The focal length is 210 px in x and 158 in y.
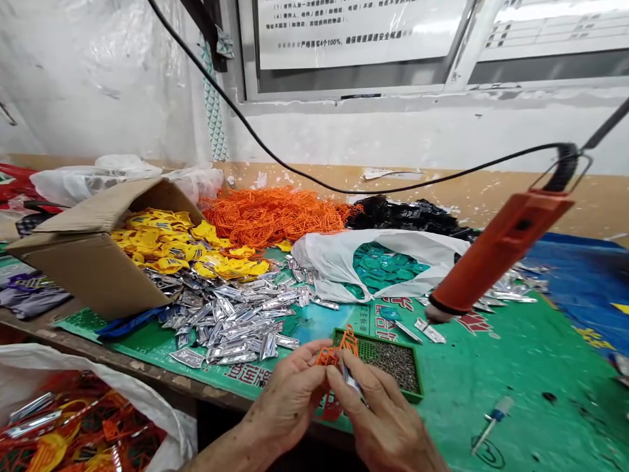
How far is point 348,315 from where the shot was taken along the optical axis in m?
0.46

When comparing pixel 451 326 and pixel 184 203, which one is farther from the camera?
pixel 184 203

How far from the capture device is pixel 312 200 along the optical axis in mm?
762

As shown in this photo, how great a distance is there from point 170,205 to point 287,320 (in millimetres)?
514

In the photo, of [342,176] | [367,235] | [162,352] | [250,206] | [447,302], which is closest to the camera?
[447,302]

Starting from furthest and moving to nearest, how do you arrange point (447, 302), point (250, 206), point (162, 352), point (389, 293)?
point (250, 206), point (389, 293), point (162, 352), point (447, 302)

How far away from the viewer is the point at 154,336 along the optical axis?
0.36 meters

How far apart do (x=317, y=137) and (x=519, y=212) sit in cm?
81.5

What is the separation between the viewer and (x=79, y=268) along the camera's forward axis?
0.30 metres

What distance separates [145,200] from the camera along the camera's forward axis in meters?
0.54

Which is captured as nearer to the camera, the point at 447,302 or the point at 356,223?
the point at 447,302

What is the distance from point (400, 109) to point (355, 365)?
922mm

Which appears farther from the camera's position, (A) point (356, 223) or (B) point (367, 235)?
(A) point (356, 223)

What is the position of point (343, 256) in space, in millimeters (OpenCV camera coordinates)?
(72, 71, 543)

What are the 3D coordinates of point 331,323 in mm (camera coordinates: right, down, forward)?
(34, 241, 435)

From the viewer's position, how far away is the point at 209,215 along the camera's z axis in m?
0.70

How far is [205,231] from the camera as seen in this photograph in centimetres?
58.9

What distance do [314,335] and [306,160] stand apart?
0.85 metres

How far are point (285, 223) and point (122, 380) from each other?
589mm

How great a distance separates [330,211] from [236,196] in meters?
0.39

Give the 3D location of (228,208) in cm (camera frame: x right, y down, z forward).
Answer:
(-29.1, -12.4, 67.5)

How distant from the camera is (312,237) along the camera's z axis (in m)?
0.62

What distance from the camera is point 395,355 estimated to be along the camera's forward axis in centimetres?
36.1
